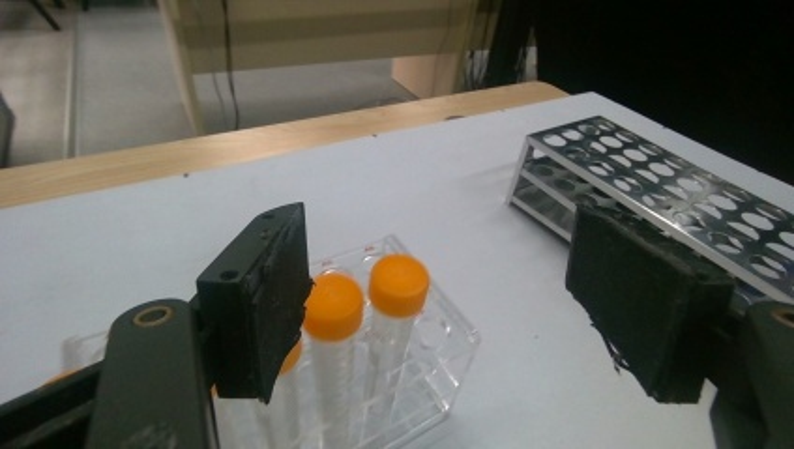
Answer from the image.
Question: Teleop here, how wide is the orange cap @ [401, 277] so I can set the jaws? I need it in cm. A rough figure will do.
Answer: roughly 2 cm

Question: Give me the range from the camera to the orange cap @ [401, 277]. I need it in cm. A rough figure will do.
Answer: roughly 14 cm

